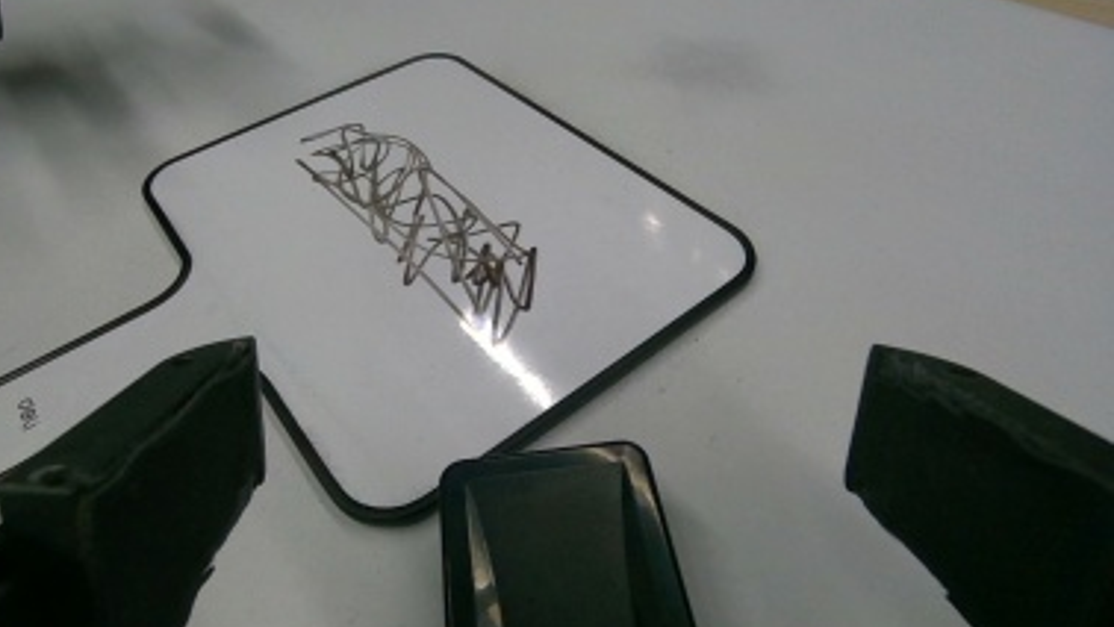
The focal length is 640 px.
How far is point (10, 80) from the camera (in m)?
0.349
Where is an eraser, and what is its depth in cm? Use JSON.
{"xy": [558, 560], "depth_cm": 13.2}
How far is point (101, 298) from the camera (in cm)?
23.3
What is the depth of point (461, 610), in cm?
12.9
